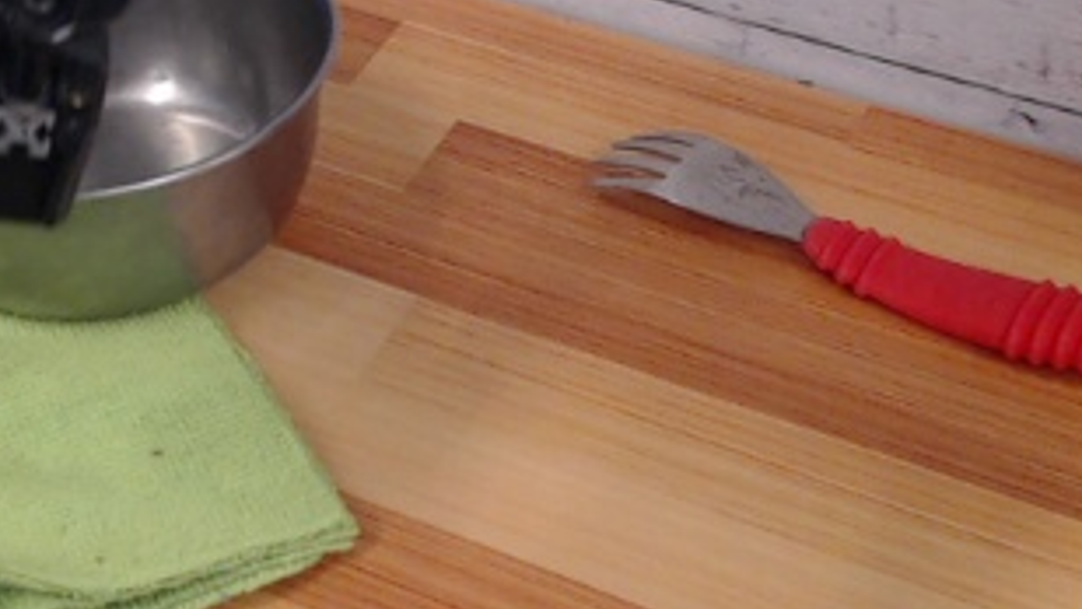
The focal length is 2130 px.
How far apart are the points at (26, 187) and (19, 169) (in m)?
0.005
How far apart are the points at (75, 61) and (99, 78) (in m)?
0.006
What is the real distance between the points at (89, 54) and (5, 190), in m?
0.043
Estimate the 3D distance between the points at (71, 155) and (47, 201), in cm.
1.6
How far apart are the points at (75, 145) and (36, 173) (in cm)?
1.9
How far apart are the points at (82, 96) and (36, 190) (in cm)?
3.4
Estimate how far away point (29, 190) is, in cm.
39.4
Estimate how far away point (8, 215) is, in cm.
39.8
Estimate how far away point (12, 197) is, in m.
0.395
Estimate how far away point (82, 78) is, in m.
0.363
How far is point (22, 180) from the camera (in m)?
0.392
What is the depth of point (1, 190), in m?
0.393
